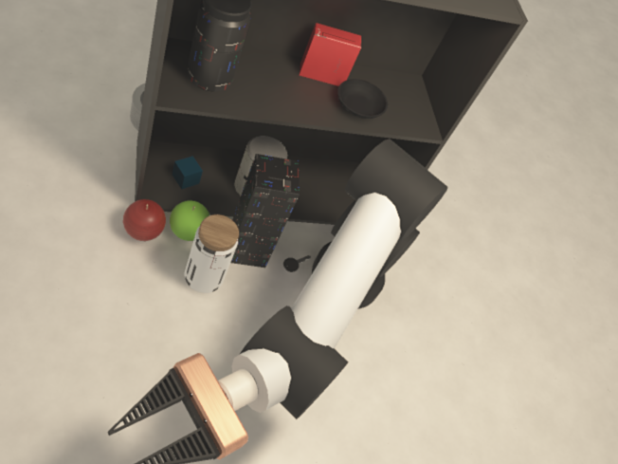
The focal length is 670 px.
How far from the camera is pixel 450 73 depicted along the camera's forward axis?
1097mm

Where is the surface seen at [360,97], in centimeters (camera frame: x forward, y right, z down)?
(110.4, 8.5, -22.3)

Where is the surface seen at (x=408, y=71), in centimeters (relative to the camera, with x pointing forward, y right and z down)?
(118.3, 17.5, -28.4)

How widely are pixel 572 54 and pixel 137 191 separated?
1.354 metres

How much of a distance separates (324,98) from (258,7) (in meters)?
0.177

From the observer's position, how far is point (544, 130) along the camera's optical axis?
164.3 cm

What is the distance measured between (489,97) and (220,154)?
2.444 feet

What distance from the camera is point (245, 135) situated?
49.87 inches

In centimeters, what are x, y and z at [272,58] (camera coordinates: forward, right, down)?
(110.2, -6.1, -28.8)

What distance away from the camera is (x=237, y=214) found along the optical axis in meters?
1.115

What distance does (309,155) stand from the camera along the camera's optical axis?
1.338 metres

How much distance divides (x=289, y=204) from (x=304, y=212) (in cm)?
23.6

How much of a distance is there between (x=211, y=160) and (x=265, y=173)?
0.931ft

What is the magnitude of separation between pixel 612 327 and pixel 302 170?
2.231 feet

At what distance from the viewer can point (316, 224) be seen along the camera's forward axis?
126.0cm

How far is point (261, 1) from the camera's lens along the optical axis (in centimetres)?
102.2

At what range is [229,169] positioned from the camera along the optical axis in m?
1.264

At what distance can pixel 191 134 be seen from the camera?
124.6 centimetres
